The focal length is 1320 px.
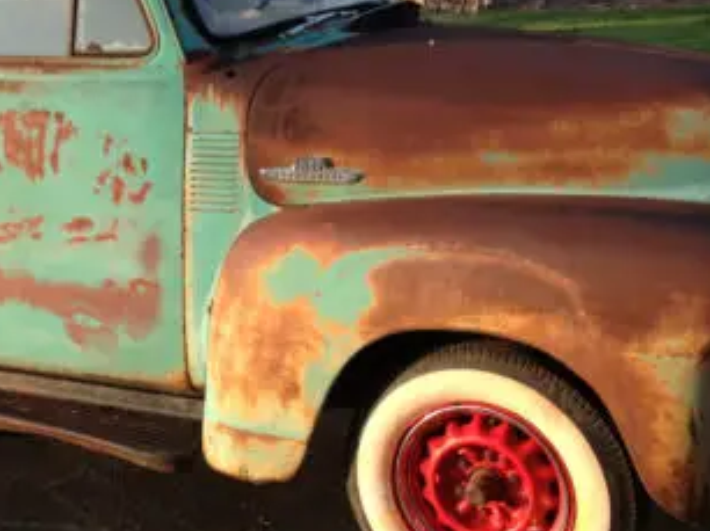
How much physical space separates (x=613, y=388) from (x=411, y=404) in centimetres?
54

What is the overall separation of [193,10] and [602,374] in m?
1.52

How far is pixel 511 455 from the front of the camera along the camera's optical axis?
3.40 m

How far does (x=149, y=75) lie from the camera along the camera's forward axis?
366 cm

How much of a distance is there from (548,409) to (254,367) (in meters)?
0.76

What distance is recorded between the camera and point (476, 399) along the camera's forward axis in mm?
3366

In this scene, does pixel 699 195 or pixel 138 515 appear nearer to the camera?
pixel 699 195

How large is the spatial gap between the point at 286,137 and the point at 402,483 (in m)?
0.98

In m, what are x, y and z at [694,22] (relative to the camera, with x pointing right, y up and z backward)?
(5.14, 3.71, -21.00)

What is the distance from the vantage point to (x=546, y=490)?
343cm

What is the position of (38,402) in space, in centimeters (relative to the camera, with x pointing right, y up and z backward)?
(-96, -41, -390)

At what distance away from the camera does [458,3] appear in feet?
82.1

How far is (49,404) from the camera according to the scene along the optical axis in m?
3.88

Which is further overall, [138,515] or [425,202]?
[138,515]

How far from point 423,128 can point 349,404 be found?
81 cm

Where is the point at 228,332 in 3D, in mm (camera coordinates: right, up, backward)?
(-335, -179, -3478)

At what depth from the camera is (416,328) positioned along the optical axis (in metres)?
3.29

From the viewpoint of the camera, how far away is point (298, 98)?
3.56 metres

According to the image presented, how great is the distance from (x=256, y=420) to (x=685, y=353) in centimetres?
110

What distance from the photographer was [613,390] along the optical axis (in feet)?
10.3

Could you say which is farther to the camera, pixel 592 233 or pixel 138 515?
pixel 138 515
